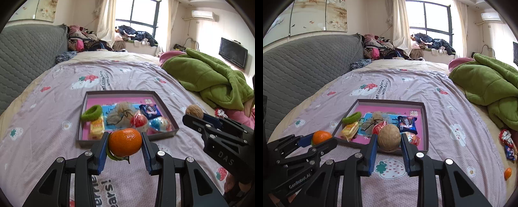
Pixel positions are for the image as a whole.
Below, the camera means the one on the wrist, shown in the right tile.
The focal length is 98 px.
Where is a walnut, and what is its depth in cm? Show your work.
Location: (389, 137)
Edge pixels: (377, 137), (400, 137)
Span in pixels = 400 - 377 = 23 px
Physical span ≈ 2.6 cm
Depth = focal length × physical span / span in pixels = 98 × 2.6 / 23 = 11.1 cm
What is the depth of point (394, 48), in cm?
186.5
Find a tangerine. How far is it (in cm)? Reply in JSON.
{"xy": [321, 137], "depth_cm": 12.5}
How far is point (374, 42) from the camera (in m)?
1.55
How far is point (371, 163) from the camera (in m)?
0.07
